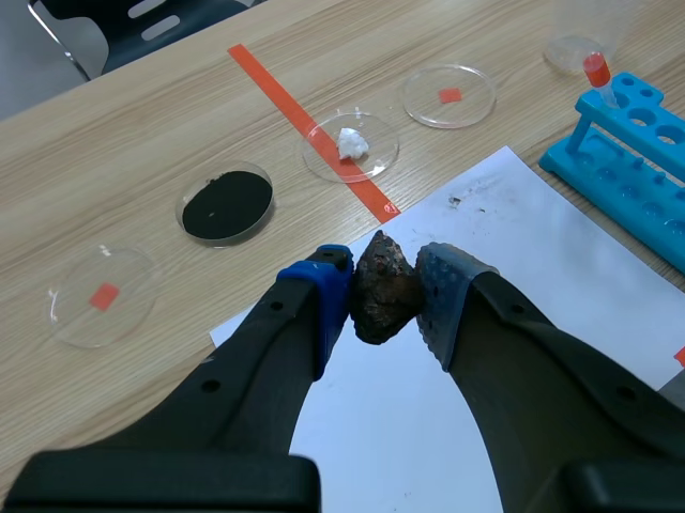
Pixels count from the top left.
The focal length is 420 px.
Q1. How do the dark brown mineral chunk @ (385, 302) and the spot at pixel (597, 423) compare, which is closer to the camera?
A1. the spot at pixel (597, 423)

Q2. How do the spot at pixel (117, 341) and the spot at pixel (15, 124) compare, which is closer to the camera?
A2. the spot at pixel (117, 341)

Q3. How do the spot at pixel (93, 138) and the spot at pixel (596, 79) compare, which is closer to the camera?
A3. the spot at pixel (596, 79)

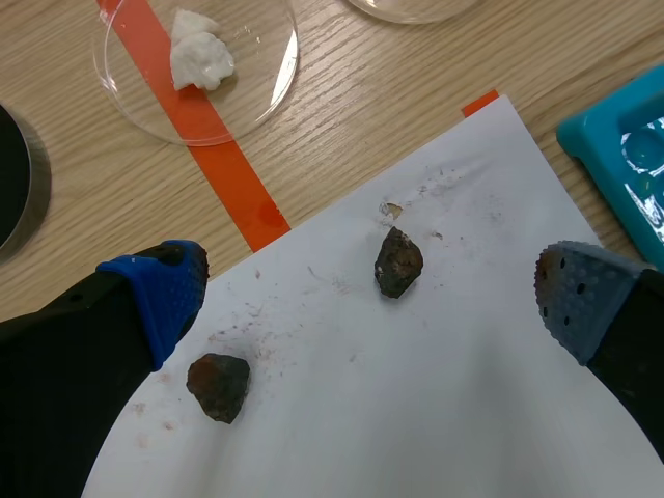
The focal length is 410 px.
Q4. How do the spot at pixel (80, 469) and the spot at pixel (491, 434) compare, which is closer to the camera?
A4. the spot at pixel (80, 469)

